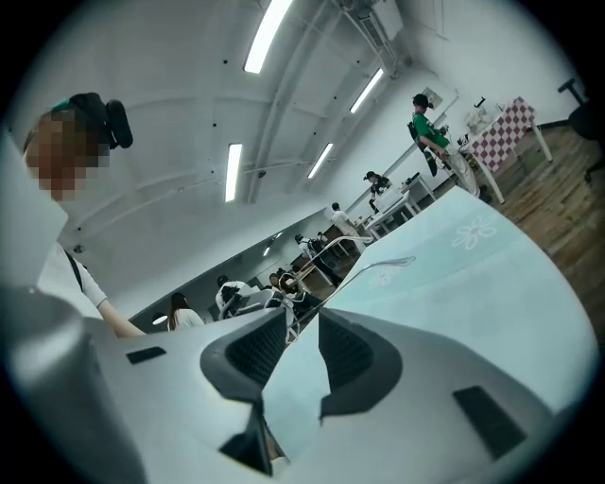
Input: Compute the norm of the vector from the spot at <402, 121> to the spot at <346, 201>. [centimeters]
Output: It's about 292.0 cm.
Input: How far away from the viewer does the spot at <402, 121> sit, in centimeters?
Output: The depth is 248.6 cm.
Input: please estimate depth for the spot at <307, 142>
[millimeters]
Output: I'd say 3434 mm.
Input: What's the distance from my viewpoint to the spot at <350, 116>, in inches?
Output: Looks like 117.9 in.
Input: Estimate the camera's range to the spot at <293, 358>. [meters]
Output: Approximately 0.429 m.
